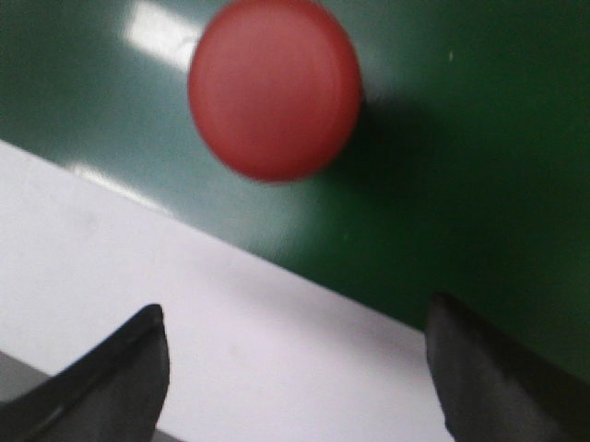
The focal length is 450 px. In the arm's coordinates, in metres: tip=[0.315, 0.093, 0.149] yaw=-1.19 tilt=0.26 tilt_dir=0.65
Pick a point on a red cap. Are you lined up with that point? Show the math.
Red cap: pixel (275, 74)
Going straight down, the gripper lands at: (313, 272)
Gap right in the picture ≈ -0.003 m
Gap up in the picture ≈ 0.060 m
Picture right, in the arm's axes = (cos(yaw), sin(yaw)) = (cos(-1.19), sin(-1.19)) = (0.372, -0.928)
Picture up, in the arm's axes = (-sin(yaw), cos(yaw)) = (0.928, 0.372)
Move = gap right × picture right + gap up × picture up = -0.003 × (0.372, -0.928) + 0.060 × (0.928, 0.372) = (0.055, 0.025) m
Target = tip + move = (0.315, 0.093) + (0.055, 0.025) = (0.370, 0.118) m
Length of the move = √(0.055² + 0.025²) = 0.060 m
Lined up (within 0.02 m)? 0.060 ≥ 0.02, so no
